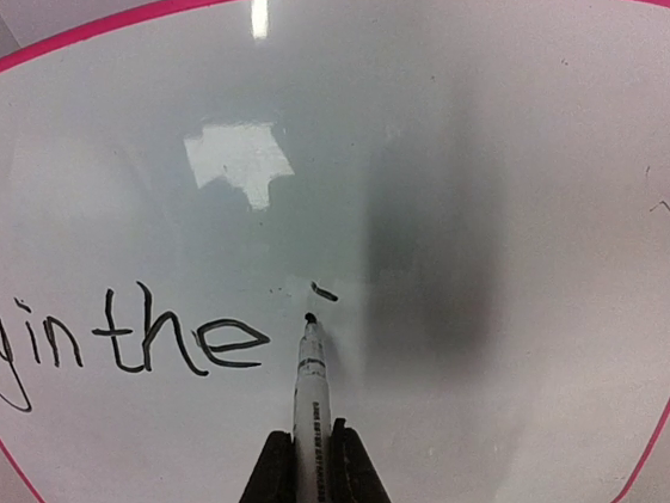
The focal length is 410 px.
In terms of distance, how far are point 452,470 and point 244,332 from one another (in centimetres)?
12.6

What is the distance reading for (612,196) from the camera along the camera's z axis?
13.4 cm

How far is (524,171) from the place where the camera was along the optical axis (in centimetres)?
13.2

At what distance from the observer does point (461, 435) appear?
0.173 meters

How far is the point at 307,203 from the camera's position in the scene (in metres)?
0.136

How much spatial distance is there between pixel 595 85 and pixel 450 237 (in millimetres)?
78

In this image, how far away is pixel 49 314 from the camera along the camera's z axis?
157mm

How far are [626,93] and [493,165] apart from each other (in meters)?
0.063

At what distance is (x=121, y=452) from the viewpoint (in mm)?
185

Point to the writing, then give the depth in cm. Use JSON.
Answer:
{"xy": [117, 337], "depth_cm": 15.9}

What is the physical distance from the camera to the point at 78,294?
15.2cm

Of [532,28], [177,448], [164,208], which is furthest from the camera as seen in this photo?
[177,448]

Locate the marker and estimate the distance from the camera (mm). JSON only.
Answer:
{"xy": [308, 372], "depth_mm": 118}

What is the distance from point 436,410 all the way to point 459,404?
10mm

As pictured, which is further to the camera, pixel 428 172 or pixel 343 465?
pixel 428 172

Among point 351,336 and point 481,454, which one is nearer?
point 351,336

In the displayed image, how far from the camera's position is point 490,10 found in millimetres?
111

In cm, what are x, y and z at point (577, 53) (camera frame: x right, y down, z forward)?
(8.5, -6.8, 11.5)

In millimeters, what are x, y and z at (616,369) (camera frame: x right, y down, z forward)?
(137, 57, 162)
